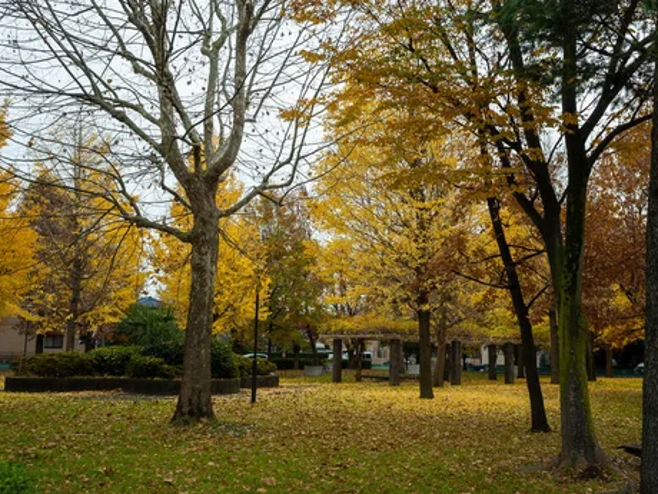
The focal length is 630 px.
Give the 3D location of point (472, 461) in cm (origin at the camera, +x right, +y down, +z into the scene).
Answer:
(191, 285, 829)

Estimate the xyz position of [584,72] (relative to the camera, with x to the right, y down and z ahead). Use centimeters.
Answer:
(228, -156, 559)

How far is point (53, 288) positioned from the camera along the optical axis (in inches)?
1231

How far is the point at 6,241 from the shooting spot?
18.8m

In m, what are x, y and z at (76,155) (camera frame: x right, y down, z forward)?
(-8.29, -3.01, 21.30)

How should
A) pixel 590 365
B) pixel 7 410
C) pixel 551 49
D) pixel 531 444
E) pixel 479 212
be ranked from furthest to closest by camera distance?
pixel 590 365, pixel 479 212, pixel 7 410, pixel 531 444, pixel 551 49

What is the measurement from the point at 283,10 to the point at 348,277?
10902 millimetres

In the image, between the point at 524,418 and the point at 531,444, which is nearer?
the point at 531,444

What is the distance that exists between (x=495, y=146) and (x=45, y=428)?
8.39 metres

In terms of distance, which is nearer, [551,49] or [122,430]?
[551,49]

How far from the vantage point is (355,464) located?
7.97 meters

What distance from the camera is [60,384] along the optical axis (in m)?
18.2

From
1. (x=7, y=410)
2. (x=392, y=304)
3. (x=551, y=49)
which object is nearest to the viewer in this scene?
(x=551, y=49)

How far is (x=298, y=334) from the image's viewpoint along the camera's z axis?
37502mm

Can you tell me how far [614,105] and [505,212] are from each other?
7.90 metres

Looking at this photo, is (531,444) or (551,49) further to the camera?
(531,444)

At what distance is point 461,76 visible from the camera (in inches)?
315

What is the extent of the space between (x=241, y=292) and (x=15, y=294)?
297 inches

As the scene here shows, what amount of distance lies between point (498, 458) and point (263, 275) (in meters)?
13.7

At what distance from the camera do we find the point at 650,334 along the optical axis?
4.57m

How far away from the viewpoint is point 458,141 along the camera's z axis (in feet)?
45.6

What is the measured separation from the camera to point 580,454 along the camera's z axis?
7.73 metres

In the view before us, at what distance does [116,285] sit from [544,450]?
882 inches
